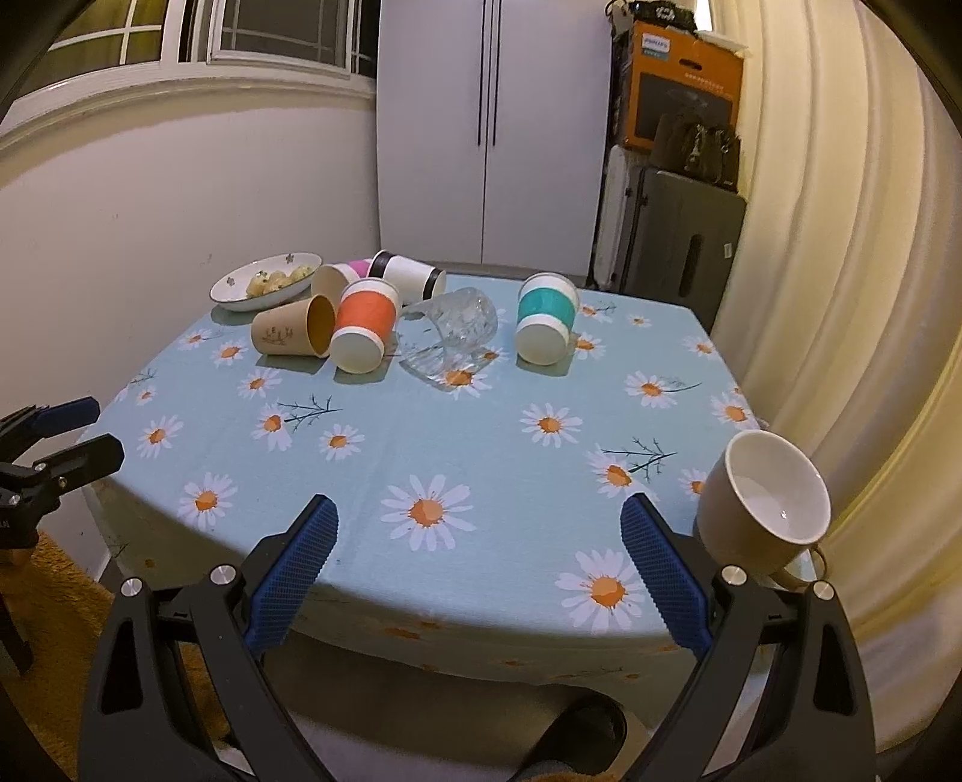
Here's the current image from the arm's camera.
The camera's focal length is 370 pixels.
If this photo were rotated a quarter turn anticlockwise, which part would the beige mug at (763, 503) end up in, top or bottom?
top
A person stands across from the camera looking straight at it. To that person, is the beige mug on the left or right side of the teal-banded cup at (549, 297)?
left
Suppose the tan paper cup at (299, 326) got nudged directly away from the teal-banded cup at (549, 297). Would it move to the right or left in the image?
left
